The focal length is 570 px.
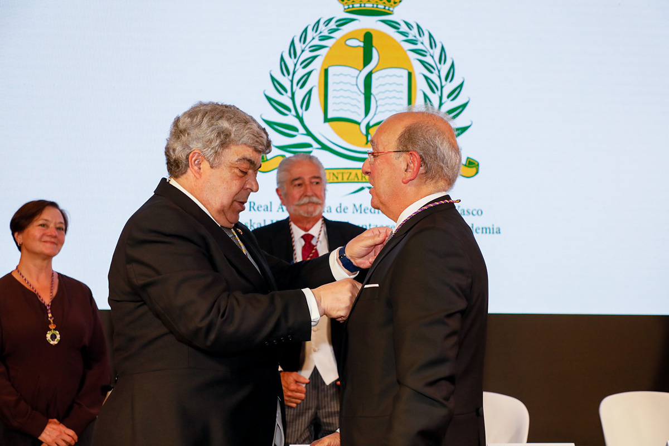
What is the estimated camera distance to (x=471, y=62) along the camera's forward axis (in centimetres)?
413

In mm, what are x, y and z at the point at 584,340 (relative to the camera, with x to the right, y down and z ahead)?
(1885, 889, 4262)

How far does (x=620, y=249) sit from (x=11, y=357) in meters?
4.06

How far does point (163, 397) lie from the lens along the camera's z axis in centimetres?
165

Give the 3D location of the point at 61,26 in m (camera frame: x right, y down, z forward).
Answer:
(-1.95, -1.40, 4.04)

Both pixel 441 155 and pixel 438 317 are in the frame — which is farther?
pixel 441 155

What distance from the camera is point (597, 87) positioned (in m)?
4.18

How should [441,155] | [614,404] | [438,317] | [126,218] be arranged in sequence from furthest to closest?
[126,218], [614,404], [441,155], [438,317]

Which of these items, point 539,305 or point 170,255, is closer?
point 170,255

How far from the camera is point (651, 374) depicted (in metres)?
4.34

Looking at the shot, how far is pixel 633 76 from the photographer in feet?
13.8

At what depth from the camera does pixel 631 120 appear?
4184mm

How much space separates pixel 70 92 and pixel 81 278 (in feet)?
4.36

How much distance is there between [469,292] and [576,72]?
3227 mm

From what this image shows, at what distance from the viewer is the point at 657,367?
434cm

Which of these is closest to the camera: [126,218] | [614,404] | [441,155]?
[441,155]

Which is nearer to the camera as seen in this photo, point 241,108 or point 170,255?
point 170,255

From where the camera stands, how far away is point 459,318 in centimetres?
152

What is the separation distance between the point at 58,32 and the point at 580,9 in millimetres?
3797

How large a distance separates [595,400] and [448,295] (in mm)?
3465

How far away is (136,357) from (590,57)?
3868 mm

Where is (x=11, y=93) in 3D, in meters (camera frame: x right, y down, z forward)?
(-2.29, -0.92, 4.01)

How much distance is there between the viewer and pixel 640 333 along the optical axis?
4.28 metres
